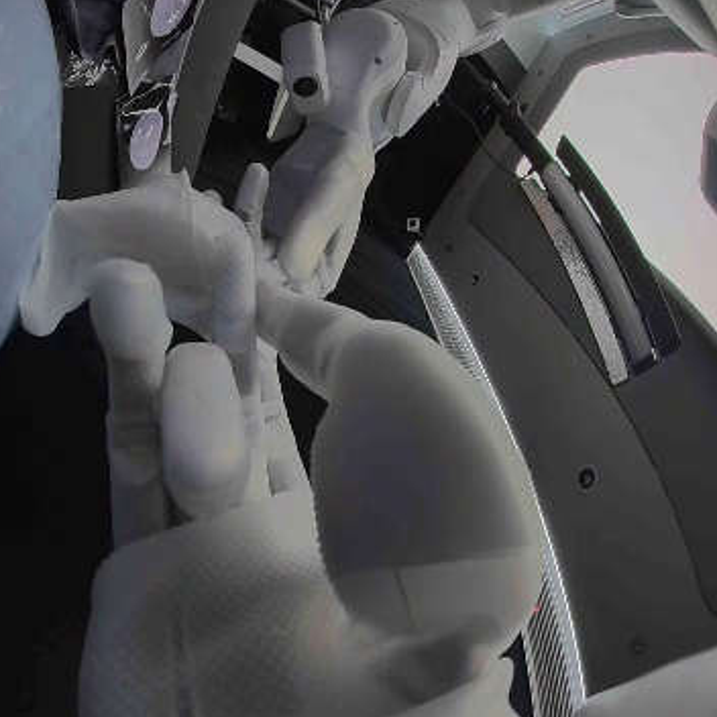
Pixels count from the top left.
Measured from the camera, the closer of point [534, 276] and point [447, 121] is point [534, 276].
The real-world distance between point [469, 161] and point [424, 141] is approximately 54 cm.
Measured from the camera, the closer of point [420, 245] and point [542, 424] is point [542, 424].
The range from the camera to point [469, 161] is 250 cm.
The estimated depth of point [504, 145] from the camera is 214 cm.
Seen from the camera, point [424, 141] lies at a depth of 235 cm.
